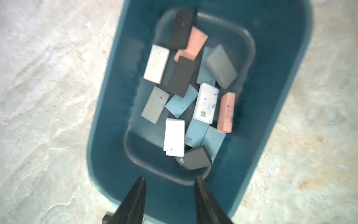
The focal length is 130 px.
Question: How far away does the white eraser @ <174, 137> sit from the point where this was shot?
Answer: Approx. 6.5 in.

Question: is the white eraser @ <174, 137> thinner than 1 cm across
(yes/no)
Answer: No.

